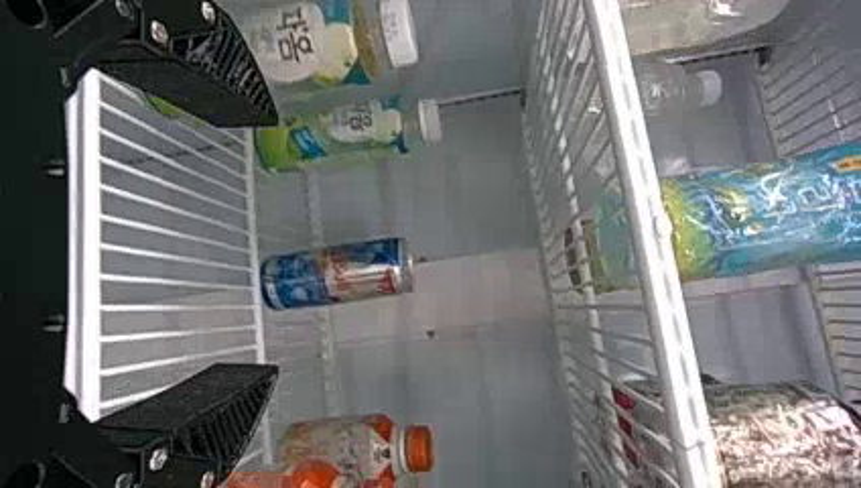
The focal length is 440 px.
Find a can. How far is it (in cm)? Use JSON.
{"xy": [354, 271], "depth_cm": 38.3}
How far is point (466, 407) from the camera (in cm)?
52.5
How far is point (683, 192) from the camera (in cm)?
24.1
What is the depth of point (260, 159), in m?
0.425
